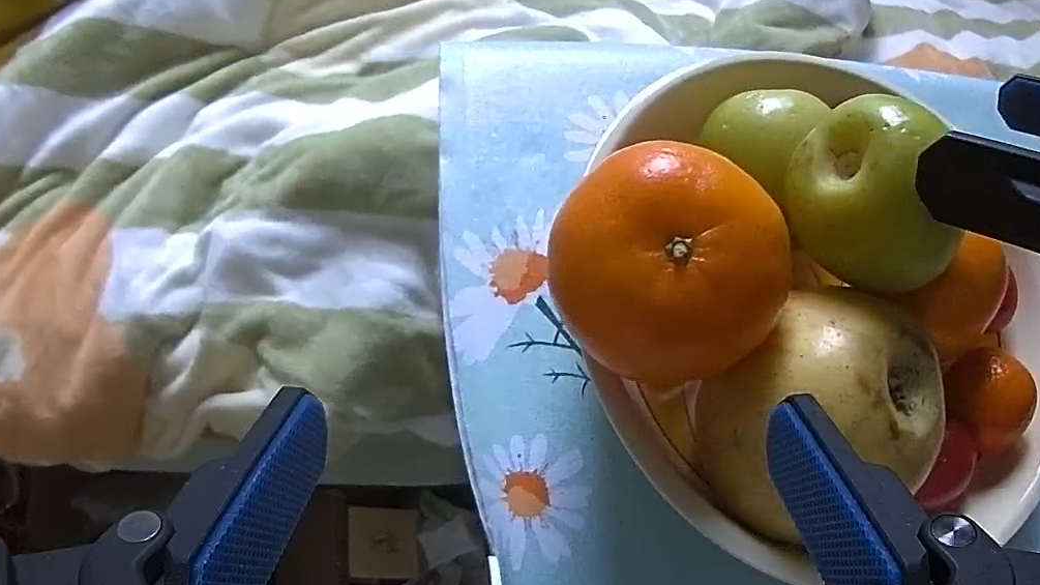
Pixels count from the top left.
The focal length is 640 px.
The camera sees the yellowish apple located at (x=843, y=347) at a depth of 13.8 cm.
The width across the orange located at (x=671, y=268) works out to 5.4 cm.
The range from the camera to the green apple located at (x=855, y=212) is 14.8 cm.
